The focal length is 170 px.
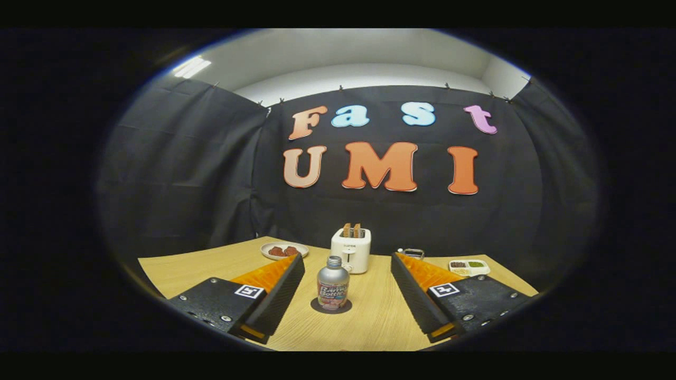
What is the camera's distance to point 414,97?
0.703 metres

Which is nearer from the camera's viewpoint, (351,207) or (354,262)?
(354,262)

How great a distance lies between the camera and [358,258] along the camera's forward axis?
0.520 metres

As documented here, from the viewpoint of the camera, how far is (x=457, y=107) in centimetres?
63.2

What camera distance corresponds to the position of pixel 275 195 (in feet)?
3.237

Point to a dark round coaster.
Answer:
[342, 310]

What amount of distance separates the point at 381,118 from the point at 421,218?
584 millimetres

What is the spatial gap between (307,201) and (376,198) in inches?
14.43

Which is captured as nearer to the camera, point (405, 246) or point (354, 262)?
point (354, 262)

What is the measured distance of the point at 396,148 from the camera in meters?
0.746

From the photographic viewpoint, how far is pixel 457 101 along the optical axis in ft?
2.053

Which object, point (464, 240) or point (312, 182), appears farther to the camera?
point (312, 182)

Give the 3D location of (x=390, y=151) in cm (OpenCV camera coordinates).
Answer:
(21.7, -24.3, 75.6)

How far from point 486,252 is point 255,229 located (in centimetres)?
135.9

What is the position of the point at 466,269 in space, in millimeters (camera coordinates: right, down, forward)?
(476, 326, 490)

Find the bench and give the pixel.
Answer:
[369, 322]

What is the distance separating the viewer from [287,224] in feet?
3.167

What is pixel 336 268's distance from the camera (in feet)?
1.065

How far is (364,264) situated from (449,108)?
0.911 metres
